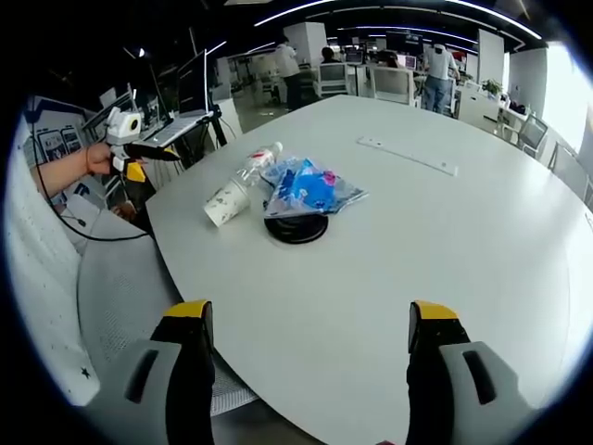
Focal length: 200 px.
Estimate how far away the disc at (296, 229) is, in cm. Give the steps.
Actual size ≈ 9.6 cm
Opposite edges: (270, 232), (327, 227)
Apparent size = sqrt((327 - 270)^2 + (232 - 227)^2) = 57 px
Depth = focal length * actual size / apparent size = 200 * 9.6 / 57 = 33.7 cm
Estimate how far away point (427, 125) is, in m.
0.60
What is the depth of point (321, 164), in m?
0.47
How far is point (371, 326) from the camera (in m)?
0.20
